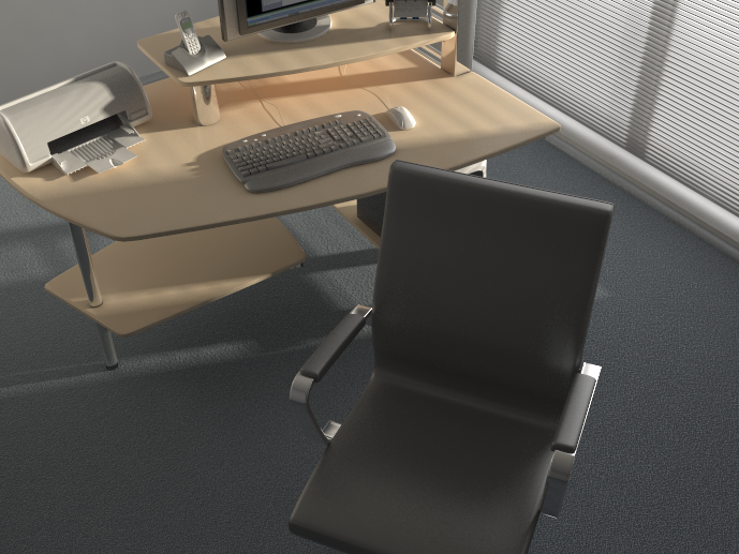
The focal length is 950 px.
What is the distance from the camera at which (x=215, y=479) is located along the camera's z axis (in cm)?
275

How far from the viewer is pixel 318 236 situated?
11.9 feet

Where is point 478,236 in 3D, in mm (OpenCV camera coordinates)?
(237, -89, 2085)

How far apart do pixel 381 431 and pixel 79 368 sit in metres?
1.32

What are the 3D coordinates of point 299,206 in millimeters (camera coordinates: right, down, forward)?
(-187, -189, 2531)

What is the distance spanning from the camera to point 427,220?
6.93ft

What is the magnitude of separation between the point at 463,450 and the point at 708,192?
190 cm

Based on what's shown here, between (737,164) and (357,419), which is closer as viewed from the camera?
(357,419)

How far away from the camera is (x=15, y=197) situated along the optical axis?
3.83 meters

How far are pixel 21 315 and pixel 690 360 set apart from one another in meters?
2.26

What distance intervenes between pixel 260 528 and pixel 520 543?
0.92 m

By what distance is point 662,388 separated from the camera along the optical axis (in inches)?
119

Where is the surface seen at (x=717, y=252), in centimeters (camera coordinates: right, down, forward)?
(126, -9, 353)

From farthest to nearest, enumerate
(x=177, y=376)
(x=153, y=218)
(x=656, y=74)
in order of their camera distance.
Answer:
(x=656, y=74) > (x=177, y=376) > (x=153, y=218)

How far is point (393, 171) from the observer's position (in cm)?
210

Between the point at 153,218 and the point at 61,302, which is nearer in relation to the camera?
the point at 153,218

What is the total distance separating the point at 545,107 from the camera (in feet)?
13.8

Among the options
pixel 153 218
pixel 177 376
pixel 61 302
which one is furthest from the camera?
pixel 61 302

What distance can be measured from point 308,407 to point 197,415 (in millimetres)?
1043

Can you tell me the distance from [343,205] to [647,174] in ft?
4.04

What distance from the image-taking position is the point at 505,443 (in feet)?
7.25

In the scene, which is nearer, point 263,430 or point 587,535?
point 587,535

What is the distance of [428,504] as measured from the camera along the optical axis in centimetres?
202
